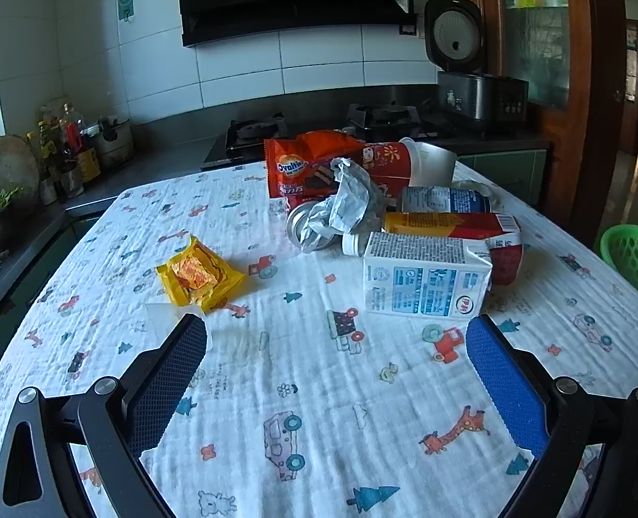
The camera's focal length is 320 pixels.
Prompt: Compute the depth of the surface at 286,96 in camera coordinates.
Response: 111.3 centimeters

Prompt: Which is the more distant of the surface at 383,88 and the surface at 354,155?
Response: the surface at 383,88

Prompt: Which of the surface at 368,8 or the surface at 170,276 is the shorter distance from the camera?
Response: the surface at 170,276

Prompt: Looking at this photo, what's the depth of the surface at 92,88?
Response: 93.5 centimeters

